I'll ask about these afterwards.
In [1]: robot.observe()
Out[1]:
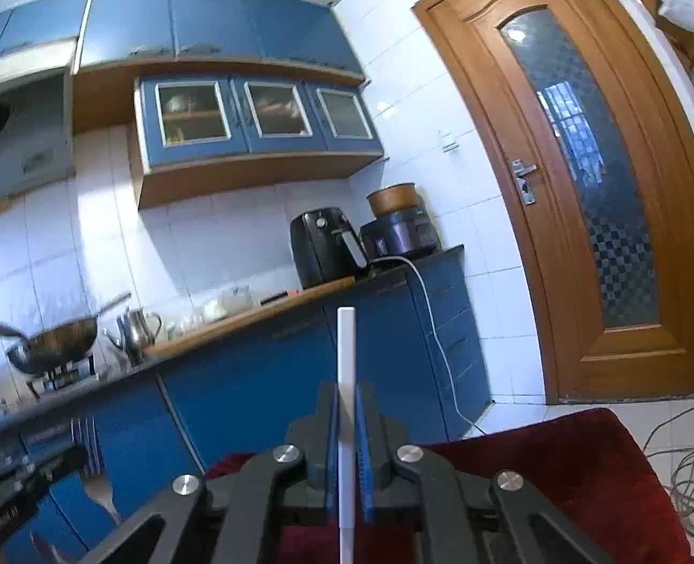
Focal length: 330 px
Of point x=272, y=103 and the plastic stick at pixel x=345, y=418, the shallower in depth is the plastic stick at pixel x=345, y=418.
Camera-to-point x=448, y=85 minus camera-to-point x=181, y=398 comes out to 0.573 m.
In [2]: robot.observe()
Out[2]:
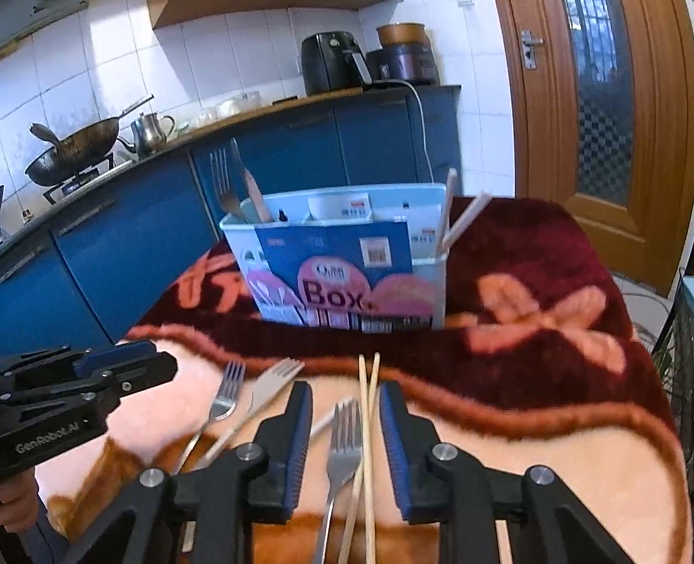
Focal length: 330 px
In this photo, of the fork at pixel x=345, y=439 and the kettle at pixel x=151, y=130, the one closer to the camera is the fork.
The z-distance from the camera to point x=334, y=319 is 0.289 m.
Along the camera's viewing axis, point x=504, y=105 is 1.193 m out.
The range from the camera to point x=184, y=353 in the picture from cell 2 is 0.303 m.
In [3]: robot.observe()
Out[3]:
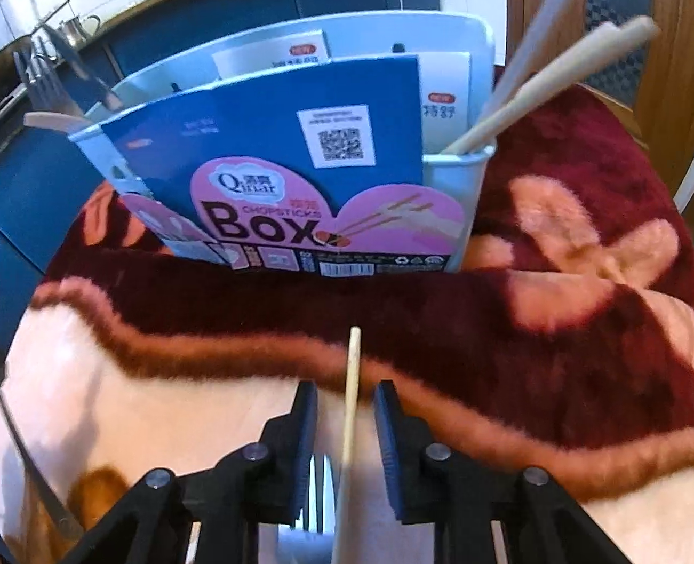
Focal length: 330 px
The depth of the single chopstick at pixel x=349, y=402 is 0.122 m.
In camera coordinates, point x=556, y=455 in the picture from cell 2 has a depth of 0.150 m.
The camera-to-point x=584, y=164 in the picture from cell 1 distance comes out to 0.902 m.
